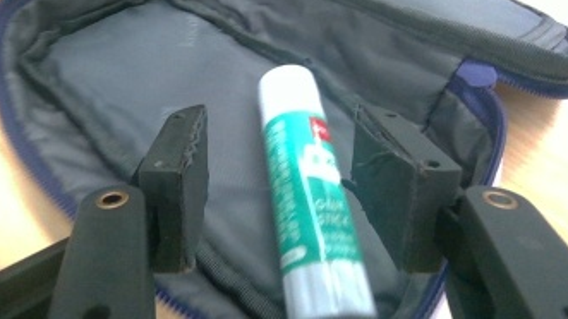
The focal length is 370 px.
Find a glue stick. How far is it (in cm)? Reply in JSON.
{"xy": [308, 191], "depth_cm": 12.1}
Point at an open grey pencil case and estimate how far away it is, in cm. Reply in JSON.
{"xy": [145, 54], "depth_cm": 19.9}
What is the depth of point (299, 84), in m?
0.153
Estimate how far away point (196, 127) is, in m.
0.089
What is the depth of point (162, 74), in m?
0.190
